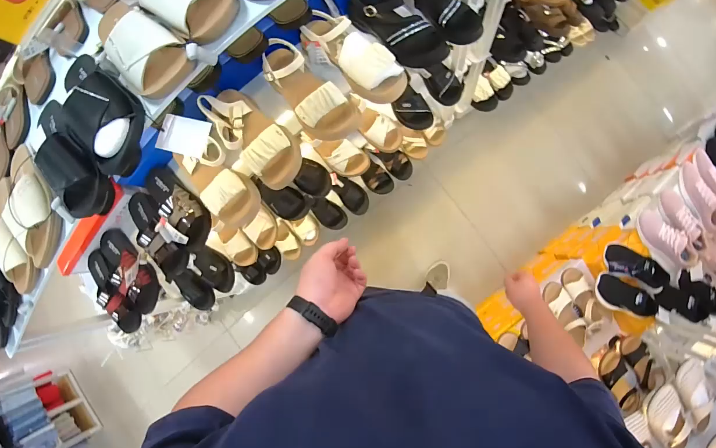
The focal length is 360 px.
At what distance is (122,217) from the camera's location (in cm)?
75.3

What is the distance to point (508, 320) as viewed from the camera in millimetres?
1141

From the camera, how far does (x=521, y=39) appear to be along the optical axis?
37.39 inches

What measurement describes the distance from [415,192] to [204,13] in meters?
1.379

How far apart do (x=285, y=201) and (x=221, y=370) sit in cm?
65.7

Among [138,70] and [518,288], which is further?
[518,288]

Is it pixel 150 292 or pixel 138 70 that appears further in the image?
pixel 150 292

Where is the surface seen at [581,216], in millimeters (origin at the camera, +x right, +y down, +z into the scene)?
(1065, -74, 1482)

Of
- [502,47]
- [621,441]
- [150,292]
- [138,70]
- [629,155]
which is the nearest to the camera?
[621,441]

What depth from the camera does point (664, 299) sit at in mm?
837

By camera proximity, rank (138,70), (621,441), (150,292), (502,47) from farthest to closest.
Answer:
(502,47) > (150,292) > (138,70) > (621,441)

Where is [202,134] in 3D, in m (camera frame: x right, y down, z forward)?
(-0.188, -0.115, 0.400)

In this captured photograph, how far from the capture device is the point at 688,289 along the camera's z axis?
2.606ft

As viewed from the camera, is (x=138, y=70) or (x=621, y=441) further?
(x=138, y=70)

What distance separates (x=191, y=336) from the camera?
1787 millimetres

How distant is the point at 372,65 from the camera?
619 mm

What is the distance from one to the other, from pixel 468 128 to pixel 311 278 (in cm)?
136.2

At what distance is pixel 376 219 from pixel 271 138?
1092 mm

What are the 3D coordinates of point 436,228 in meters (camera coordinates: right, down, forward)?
(0.362, 0.016, 1.629)

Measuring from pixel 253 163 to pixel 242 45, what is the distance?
228 mm

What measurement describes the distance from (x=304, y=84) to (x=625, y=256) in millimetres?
1010

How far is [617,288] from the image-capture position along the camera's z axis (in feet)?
3.114

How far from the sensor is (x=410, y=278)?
164.1 centimetres
